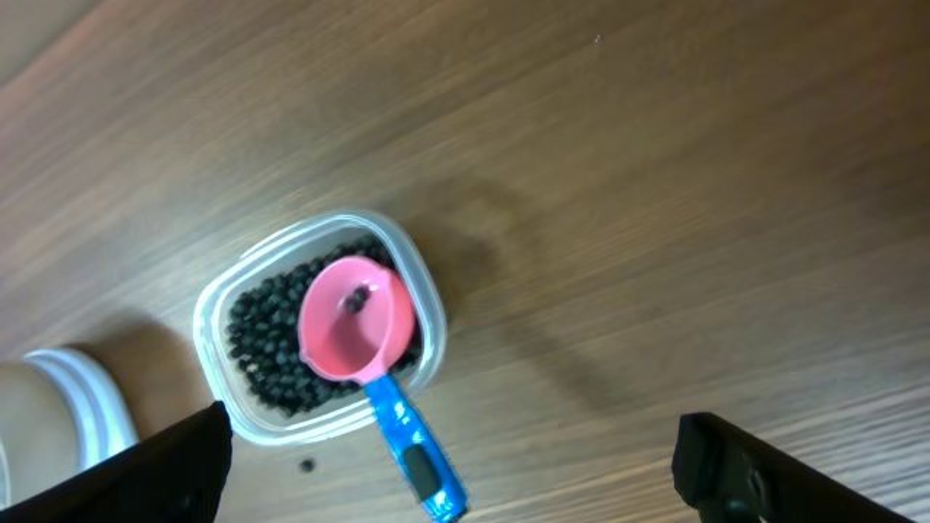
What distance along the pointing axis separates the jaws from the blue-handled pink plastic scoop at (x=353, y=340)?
I'd say 18.0 centimetres.

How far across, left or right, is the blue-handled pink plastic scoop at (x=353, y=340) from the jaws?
Looks like 6.9 centimetres to the left.

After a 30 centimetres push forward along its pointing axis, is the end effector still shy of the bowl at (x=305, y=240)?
No.

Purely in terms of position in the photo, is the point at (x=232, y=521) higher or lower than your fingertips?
The point at (x=232, y=521) is lower in the photo.

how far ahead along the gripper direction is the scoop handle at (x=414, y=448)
The scoop handle at (x=414, y=448) is 10.0 centimetres ahead.

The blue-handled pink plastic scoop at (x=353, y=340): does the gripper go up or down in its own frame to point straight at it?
The gripper should go down.

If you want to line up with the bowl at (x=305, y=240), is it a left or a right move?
That's left.

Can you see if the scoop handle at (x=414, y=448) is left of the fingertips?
Yes.

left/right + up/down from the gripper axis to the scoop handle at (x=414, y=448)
It's 2.3 centimetres to the left and 10.8 centimetres down in the gripper's frame.

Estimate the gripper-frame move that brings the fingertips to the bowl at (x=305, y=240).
The TCP reaches the bowl at (x=305, y=240) after a tool-frame translation of 9.3 centimetres to the left, 3.5 centimetres down and 18.8 centimetres forward.

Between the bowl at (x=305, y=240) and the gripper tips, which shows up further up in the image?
In the image, the bowl at (x=305, y=240) appears further up.

